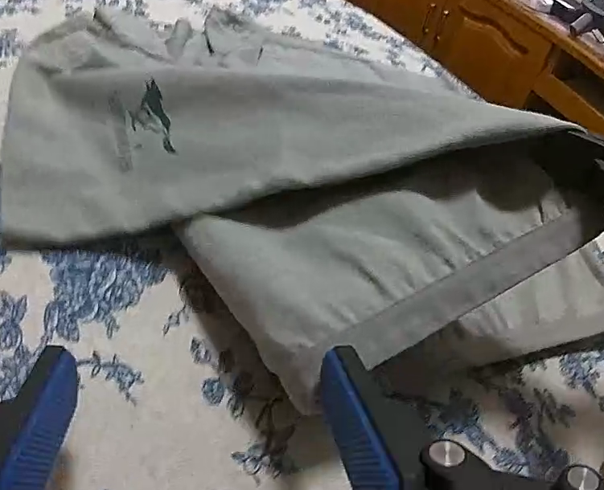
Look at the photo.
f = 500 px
### Find the grey-green garment. Give the pixel, then the depth in centimetres.
<287, 147>, 18 centimetres

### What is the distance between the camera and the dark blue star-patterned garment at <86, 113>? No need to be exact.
This image doesn't seem to have a dark blue star-patterned garment in it.

